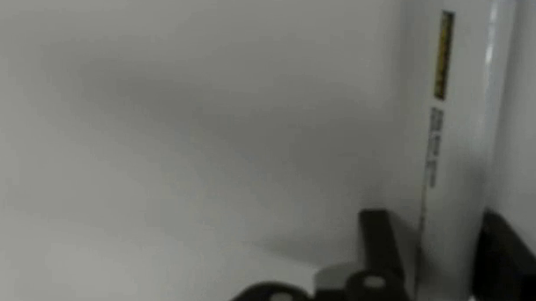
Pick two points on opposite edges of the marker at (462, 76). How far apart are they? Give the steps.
Real size ≈ 1.6 cm
Edges: (433, 72), (503, 82)
Size in pixels = √((503 − 433)² + (82 − 72)²) = 71 px
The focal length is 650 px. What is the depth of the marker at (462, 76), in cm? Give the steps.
Depth = focal length × real size / size in pixels = 650 × 1.6 / 71 = 14.6 cm
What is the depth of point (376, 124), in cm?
16.1
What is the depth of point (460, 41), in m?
0.142
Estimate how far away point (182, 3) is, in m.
0.150
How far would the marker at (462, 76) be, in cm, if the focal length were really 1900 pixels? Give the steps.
Depth = focal length × real size / size in pixels = 1900 × 1.6 / 71 = 42.8 cm
